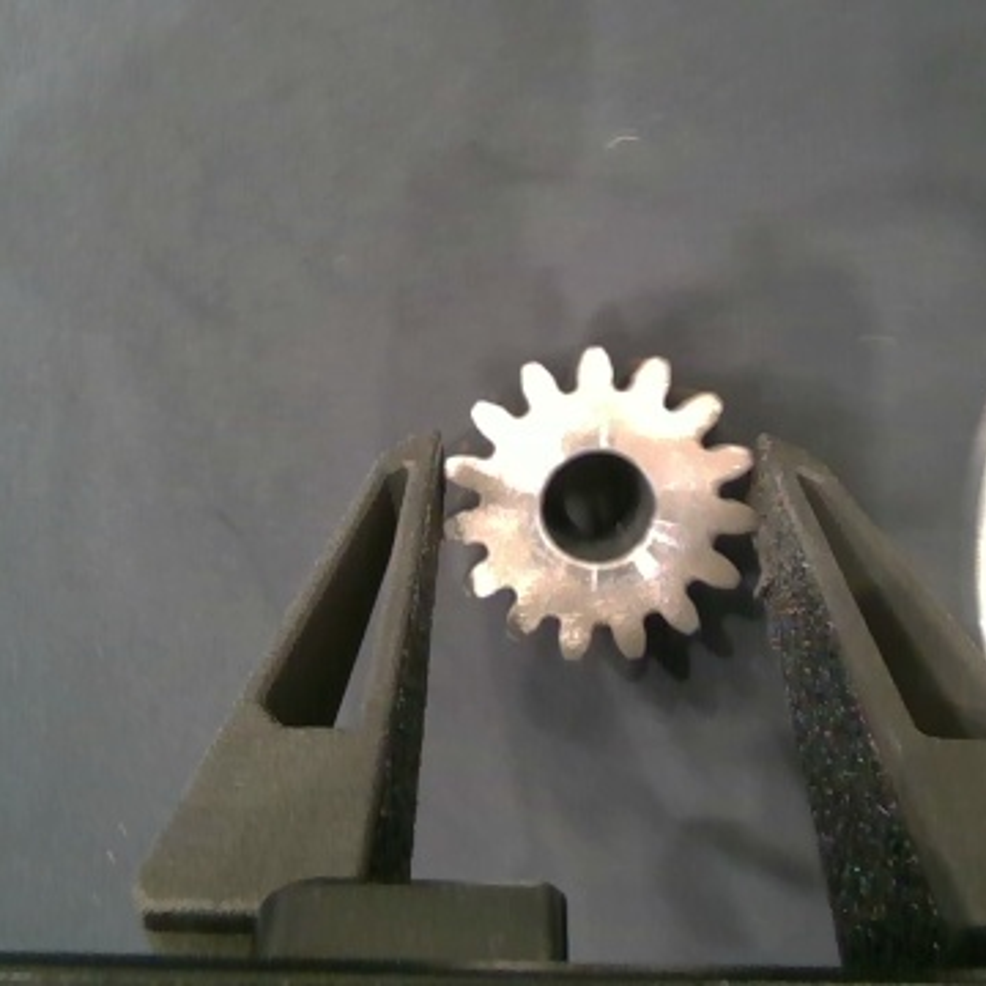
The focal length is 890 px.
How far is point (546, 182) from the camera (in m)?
0.146
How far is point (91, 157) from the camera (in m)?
0.154
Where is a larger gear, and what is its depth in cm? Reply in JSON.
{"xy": [609, 464], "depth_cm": 13.4}
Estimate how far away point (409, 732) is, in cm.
8.7
